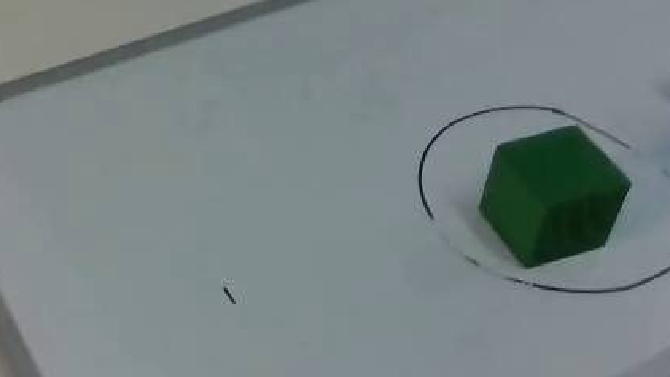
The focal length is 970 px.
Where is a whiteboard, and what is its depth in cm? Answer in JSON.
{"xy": [272, 339], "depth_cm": 49.4}
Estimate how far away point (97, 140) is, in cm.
60.6
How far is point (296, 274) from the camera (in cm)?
52.4
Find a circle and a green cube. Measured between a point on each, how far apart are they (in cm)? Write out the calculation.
Circle: pixel (658, 229), depth ≈ 53.9 cm
Green cube: pixel (556, 193), depth ≈ 49.1 cm
Gap in the image plane ≈ 7.3 cm
Depth gap = 53.9 - 49.1 = 4.8 cm
Distance = √(gap in the image plane² + depth gap²) = √(7.3² + 4.8²) = 8.7 cm
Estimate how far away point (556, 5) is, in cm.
69.3
